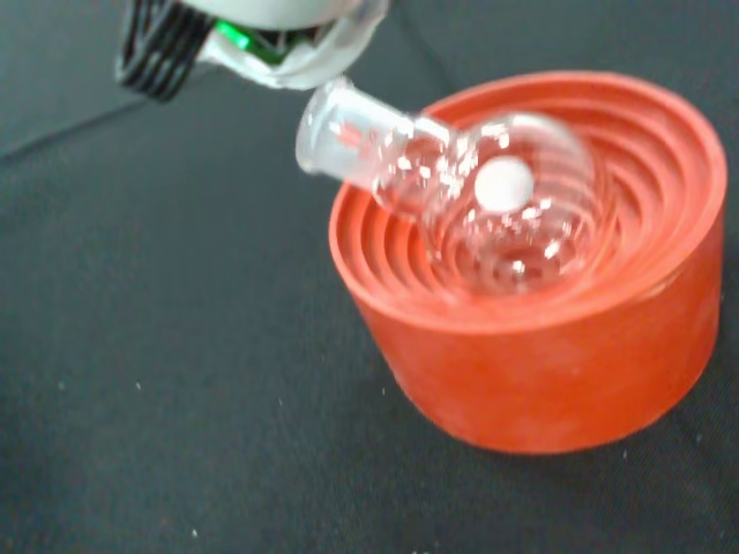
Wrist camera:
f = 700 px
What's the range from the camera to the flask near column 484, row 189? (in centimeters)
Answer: 16.7 centimeters.
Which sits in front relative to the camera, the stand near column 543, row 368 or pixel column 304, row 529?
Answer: The stand near column 543, row 368.
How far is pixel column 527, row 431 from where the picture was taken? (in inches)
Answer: 6.7 inches.
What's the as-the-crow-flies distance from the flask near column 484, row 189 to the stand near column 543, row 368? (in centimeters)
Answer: 4.5 centimeters.
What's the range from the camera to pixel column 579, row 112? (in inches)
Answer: 7.6 inches.
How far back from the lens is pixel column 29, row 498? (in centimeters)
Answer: 21.7 centimeters.
